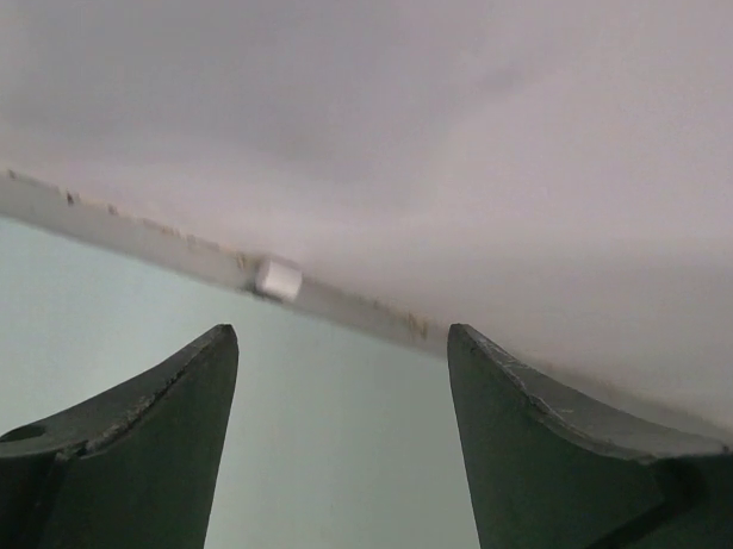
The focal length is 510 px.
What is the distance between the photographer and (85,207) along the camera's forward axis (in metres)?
0.246

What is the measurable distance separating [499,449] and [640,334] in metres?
0.262

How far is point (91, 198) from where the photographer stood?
0.802 ft

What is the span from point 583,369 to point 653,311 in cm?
13.2

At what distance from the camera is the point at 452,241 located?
0.782 ft

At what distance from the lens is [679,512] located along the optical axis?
0.053 m

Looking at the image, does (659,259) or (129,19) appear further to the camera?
(659,259)

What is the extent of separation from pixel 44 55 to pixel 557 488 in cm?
18.4

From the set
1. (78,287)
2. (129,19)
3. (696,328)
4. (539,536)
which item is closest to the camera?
(539,536)

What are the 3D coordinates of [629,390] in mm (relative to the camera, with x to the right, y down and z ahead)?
(222, 98, 440)

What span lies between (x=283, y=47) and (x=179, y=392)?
0.098 meters

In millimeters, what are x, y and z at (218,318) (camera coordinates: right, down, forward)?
(-77, 23, 264)

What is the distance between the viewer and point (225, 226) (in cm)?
25.5

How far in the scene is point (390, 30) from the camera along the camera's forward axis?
13.2 centimetres

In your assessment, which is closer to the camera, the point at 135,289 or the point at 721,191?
the point at 721,191

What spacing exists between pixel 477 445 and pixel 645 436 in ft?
0.168

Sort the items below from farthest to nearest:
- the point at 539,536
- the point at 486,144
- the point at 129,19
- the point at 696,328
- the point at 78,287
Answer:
the point at 696,328
the point at 78,287
the point at 486,144
the point at 129,19
the point at 539,536

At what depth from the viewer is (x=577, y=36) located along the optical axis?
12.8cm

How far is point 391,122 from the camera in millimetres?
166

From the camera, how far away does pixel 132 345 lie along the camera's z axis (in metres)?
0.236

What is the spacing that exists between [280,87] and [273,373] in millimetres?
162

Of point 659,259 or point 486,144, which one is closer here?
point 486,144

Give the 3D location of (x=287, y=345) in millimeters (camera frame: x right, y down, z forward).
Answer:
(-44, 40, 283)
